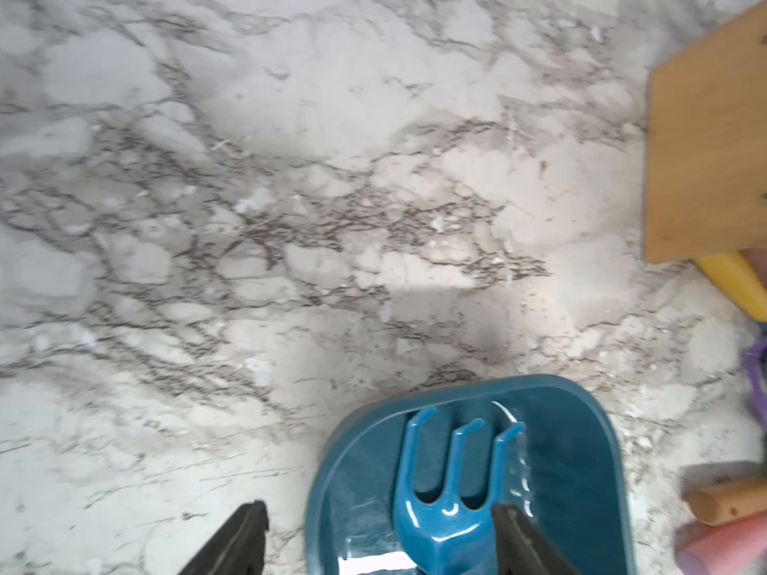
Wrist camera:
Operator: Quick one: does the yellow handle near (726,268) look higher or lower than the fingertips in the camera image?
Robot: Higher.
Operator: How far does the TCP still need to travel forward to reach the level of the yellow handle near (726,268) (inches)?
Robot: 8 in.
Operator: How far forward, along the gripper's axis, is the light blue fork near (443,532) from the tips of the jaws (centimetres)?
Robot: 8 cm.
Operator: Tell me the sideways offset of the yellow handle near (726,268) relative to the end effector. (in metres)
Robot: Right 0.27 m.
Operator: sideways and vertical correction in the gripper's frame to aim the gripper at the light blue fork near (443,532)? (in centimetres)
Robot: Right 4 cm, down 12 cm.
